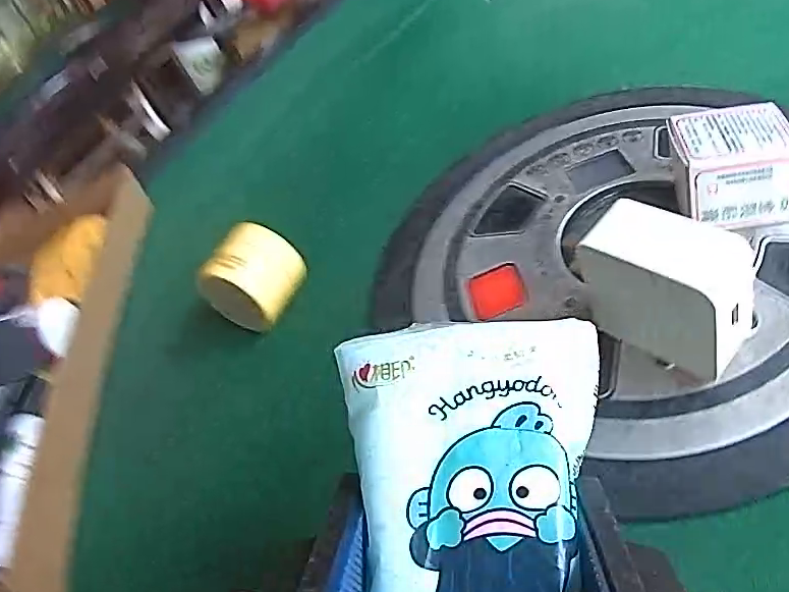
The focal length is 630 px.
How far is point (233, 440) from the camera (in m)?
0.25
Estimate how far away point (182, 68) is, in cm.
264.6
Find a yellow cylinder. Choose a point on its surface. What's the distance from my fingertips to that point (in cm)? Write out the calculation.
Where the fingertips would meet: at (467, 501), depth: about 12.9 cm
Yellow cylinder: at (249, 276), depth: about 26.6 cm
Ahead = object depth - fingertip depth = 26.6 - 12.9 = 13.7 cm
Right of the fingertips: about -9.5 cm
Down from the fingertips: about -5.9 cm
Total distance = sqrt(ahead^2 + right^2 + down^2) = sqrt(13.7^2 + (-9.5)^2 + (-5.9)^2) = 17.7 cm
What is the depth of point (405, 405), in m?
0.11
